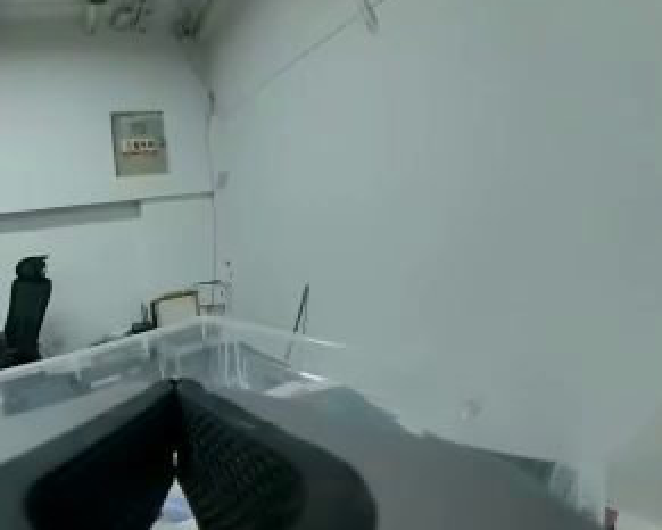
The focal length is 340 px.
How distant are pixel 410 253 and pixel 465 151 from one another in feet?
1.66

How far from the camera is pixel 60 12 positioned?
165.9cm

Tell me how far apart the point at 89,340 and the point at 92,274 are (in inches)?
21.97

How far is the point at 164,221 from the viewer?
258.8 cm

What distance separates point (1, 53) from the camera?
145.3 cm

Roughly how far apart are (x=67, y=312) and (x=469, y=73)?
115.10 inches

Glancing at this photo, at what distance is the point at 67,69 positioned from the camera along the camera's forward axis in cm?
184.7

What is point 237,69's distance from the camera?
7.557 ft

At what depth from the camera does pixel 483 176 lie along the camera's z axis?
4.421 feet

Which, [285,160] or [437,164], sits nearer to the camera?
[437,164]

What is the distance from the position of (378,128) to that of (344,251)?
67.1 centimetres

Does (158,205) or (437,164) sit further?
(158,205)

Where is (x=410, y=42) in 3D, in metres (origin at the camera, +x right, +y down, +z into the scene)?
(0.408, -0.923, 1.390)

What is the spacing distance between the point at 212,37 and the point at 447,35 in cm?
207.9

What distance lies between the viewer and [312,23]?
171.4cm

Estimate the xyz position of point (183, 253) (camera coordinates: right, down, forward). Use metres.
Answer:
(-1.218, -0.076, 2.723)

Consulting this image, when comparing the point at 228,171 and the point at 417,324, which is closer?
the point at 417,324

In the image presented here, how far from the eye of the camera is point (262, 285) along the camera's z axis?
2624 mm

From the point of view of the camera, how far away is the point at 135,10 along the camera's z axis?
1.94 metres

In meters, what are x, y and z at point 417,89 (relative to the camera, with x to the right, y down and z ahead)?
(0.408, -0.717, 1.438)

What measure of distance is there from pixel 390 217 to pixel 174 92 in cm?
213.8
